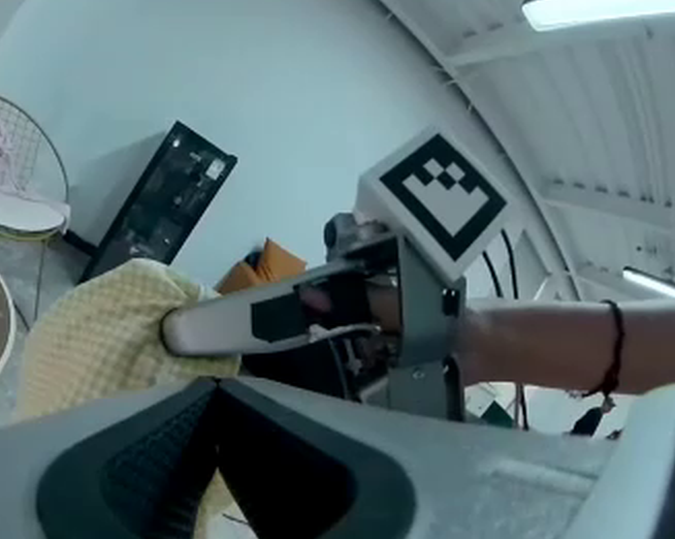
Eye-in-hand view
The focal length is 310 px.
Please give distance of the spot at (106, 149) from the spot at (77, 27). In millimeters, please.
812 mm.
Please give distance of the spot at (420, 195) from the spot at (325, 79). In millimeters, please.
2238 mm.
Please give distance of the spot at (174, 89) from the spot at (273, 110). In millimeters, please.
670 mm.
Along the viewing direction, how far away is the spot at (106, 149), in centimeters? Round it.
142 cm.
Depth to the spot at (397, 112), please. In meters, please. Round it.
2.38 m.
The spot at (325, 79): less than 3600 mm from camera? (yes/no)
Yes.
